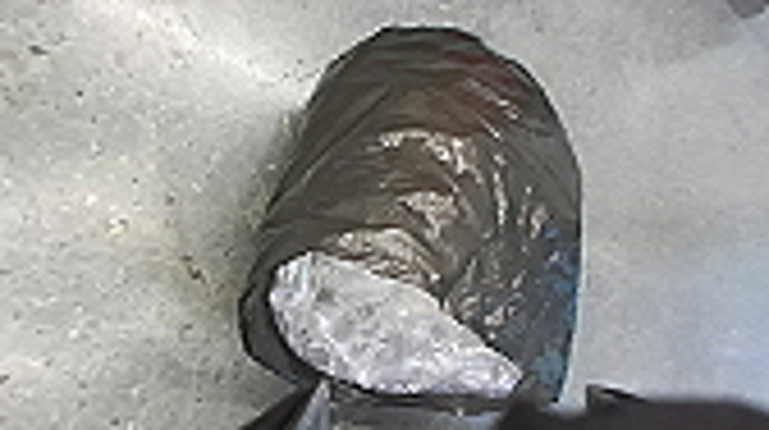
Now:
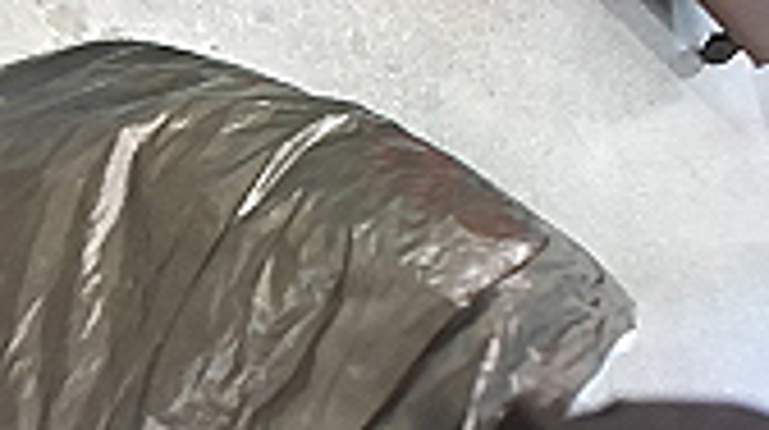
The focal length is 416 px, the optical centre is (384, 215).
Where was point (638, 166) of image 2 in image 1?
[680, 112]
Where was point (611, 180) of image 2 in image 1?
[650, 125]
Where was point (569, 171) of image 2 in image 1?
[610, 113]
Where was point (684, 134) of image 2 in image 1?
[733, 80]
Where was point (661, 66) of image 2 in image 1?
[721, 4]
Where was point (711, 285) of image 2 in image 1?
[734, 235]
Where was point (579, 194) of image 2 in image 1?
[617, 137]
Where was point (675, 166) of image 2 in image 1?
[718, 113]
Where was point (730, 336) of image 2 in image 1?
[744, 283]
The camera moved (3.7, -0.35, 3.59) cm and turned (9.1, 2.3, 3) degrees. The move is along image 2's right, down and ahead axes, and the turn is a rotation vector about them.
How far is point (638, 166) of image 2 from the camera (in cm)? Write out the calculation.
In image 1: (680, 112)
Lens distortion: small
Corrected for the turn = (680, 112) rotated by (-9.1, -2.3, -3) degrees = (644, 168)
Parallax in x = 644 - 638 = 6 px, too small to triangulate
Depth ~ 90.8 cm
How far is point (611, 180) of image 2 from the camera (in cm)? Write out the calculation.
In image 1: (650, 125)
Lens distortion: small
Corrected for the turn = (650, 125) rotated by (-9.1, -2.3, -3) degrees = (618, 181)
Parallax in x = 618 - 611 = 7 px, too small to triangulate
Depth ~ 83.7 cm
